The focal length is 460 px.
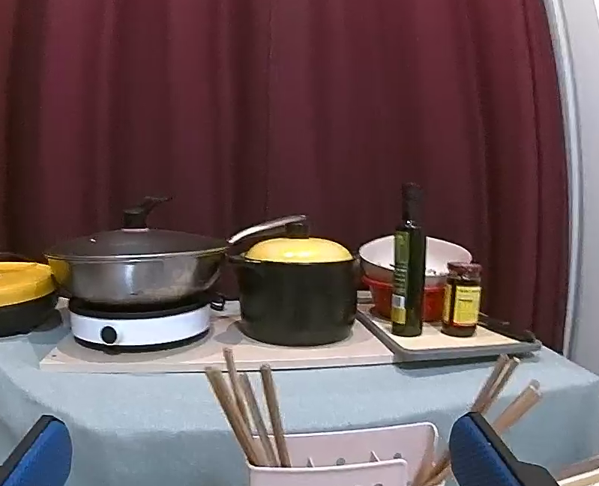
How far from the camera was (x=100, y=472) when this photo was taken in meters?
0.55

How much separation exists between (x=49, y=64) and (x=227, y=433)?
0.97 meters

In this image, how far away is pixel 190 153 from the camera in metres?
1.09

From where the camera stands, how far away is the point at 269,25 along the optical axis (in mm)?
1055

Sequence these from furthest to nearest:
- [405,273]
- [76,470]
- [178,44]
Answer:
[178,44] > [405,273] > [76,470]

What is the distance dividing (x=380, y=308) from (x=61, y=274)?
61.4 cm

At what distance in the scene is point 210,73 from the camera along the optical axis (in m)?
1.09

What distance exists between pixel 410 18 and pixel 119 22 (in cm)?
75.3

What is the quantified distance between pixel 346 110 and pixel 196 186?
0.41 meters

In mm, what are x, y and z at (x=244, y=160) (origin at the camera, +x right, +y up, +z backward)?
(-136, 207, -1139)

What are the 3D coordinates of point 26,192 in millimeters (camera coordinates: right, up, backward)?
(-675, 141, -1009)

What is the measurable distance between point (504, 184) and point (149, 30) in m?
0.98

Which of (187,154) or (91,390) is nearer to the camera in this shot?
(91,390)

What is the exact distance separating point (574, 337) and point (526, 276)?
0.954ft

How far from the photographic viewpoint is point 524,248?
1.05m

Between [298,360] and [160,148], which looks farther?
[160,148]

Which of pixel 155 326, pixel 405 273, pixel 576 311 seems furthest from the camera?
pixel 576 311

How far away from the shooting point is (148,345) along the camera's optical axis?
0.71 m

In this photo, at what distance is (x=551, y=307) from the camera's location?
106.6cm

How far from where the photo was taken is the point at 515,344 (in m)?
0.74

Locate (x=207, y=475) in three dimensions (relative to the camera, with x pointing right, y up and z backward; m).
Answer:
(-0.125, -0.323, -0.576)

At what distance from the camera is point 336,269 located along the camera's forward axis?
77.6cm

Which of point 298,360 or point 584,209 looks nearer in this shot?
point 298,360
